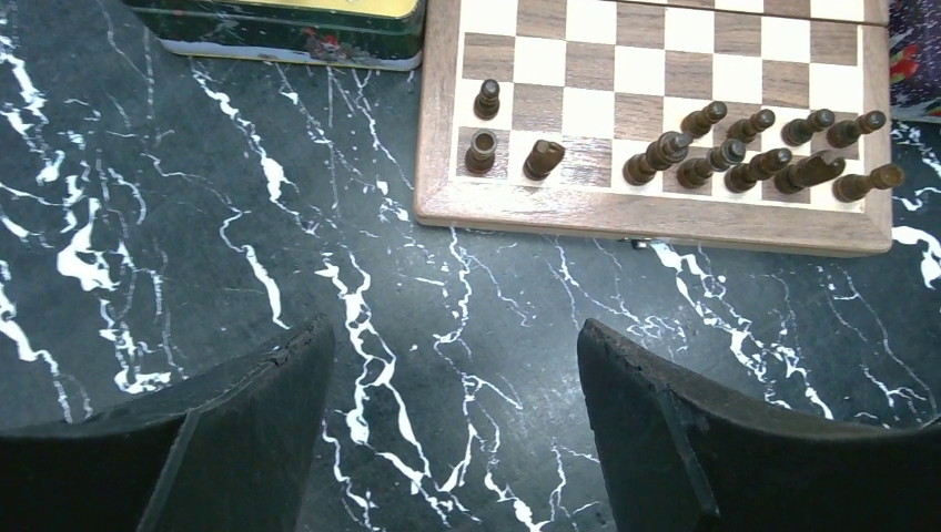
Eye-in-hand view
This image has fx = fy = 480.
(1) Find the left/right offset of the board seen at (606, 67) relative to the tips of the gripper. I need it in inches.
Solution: right 3.5
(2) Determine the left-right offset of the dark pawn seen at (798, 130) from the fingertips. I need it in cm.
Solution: right 20.1
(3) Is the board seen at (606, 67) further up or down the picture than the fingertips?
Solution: up
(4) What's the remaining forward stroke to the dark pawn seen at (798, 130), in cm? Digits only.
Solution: 16.1
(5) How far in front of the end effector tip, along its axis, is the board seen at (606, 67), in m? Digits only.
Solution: 0.197
